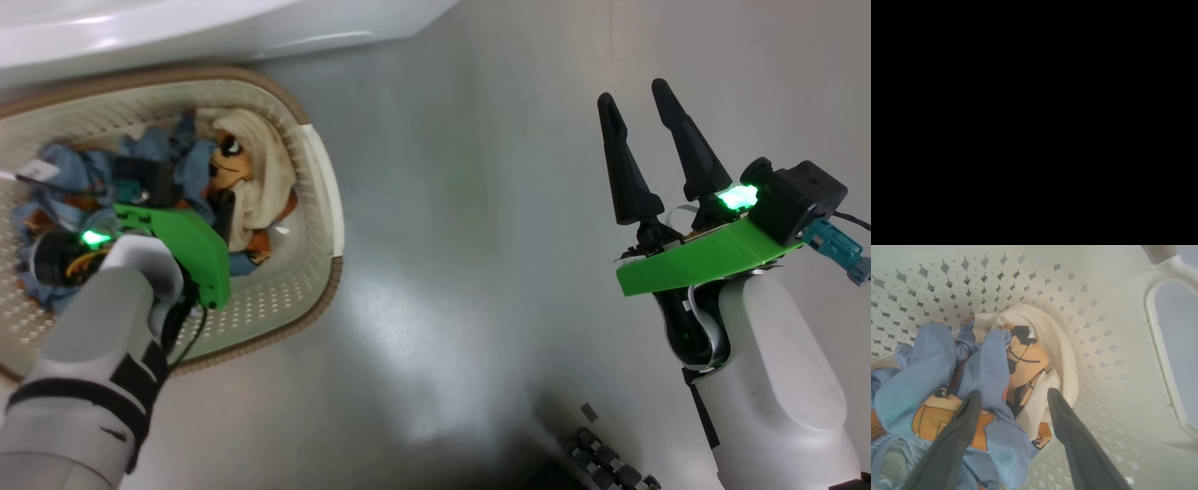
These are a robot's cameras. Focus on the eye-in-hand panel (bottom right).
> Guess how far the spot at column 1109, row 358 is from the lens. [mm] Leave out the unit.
141
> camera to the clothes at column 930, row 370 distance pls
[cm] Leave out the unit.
9.4
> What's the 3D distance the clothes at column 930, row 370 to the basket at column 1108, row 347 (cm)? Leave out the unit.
12.7
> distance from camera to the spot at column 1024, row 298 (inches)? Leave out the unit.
5.6
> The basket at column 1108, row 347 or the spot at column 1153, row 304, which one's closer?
spot at column 1153, row 304
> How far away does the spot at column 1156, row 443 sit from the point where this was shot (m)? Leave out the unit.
0.129
